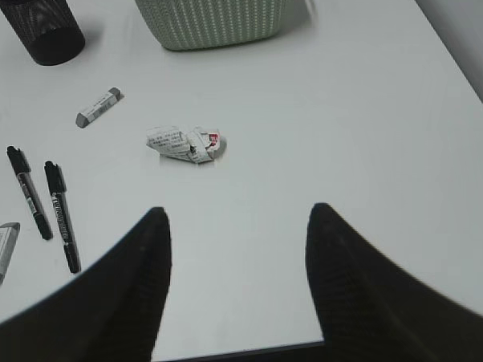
Teleop check — nudging the hand 70 cm forward, would it still be short of the waste paper seen at column 186, row 144? Yes or no?
Answer: No
Work out how far left or right the waste paper seen at column 186, row 144 is from the claw. Give it in cm.
Answer: Left 5.0 cm
